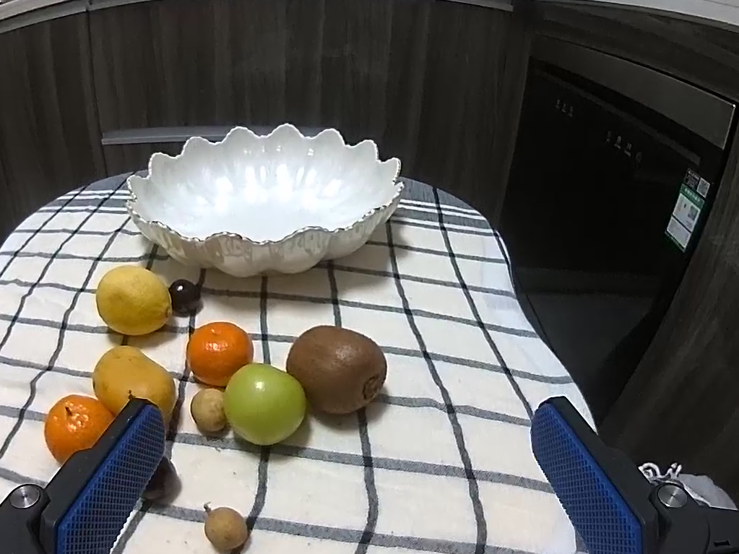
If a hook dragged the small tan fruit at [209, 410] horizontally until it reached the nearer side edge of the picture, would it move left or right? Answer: Left.
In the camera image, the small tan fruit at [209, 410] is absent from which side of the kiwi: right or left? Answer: Right.
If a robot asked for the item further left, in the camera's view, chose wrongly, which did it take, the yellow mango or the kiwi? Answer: The kiwi.
